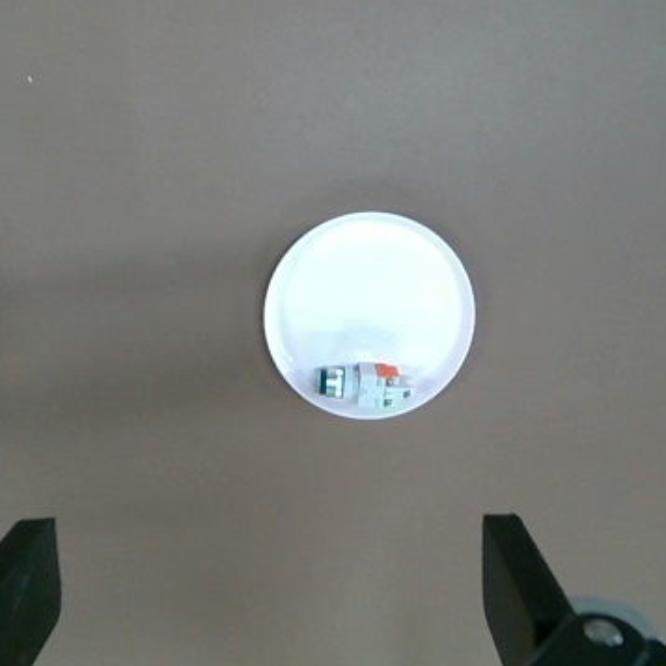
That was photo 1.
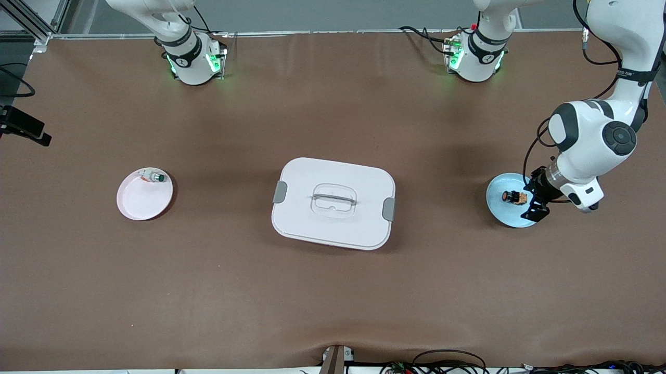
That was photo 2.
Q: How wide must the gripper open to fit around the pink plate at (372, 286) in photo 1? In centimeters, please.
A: 18.6 centimeters
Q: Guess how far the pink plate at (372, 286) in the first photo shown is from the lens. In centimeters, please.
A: 64.5 centimeters
